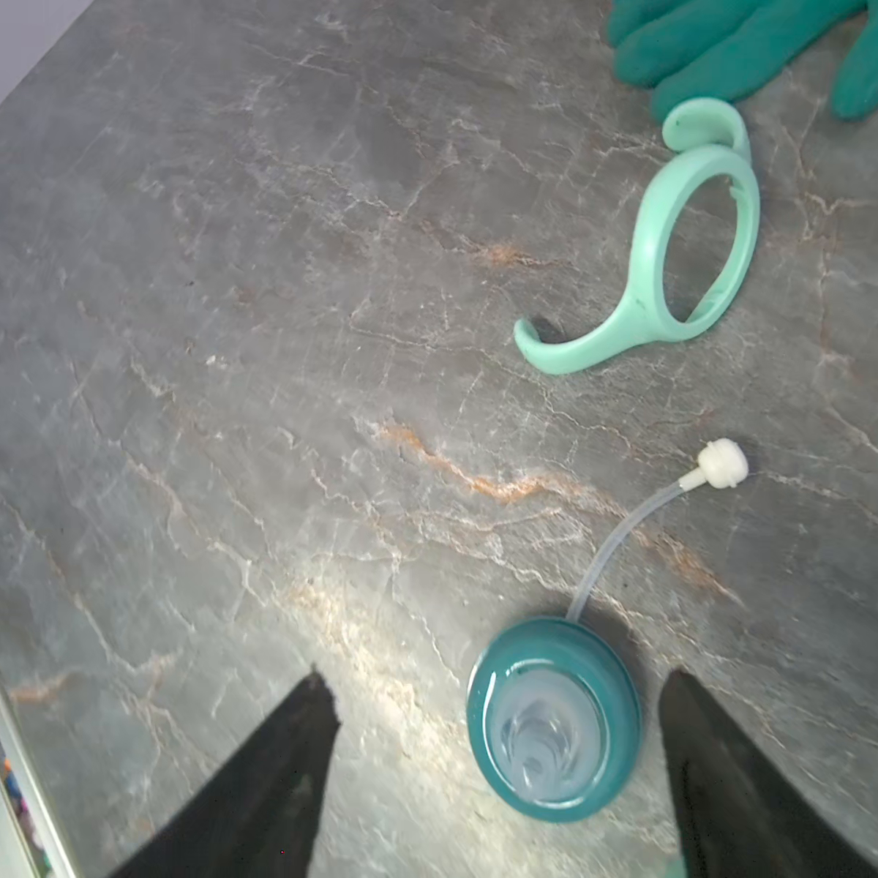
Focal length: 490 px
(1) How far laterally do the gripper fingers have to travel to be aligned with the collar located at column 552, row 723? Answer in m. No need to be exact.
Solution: Probably 0.02 m to the right.
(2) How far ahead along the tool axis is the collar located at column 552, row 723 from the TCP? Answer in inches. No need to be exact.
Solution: Looks like 2 in.
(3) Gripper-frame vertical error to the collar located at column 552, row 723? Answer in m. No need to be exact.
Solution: Go 0.08 m down.
